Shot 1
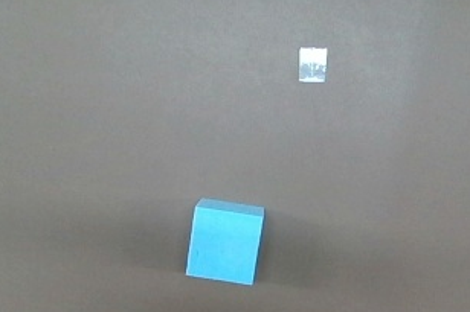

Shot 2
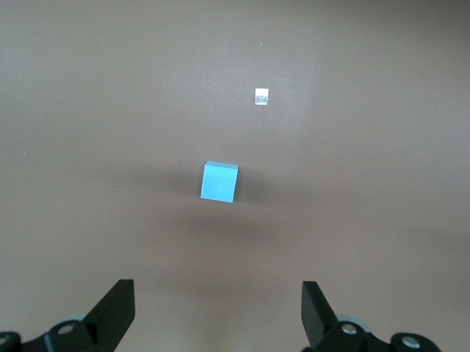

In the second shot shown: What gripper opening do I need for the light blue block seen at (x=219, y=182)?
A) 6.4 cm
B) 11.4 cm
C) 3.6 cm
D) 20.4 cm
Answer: A
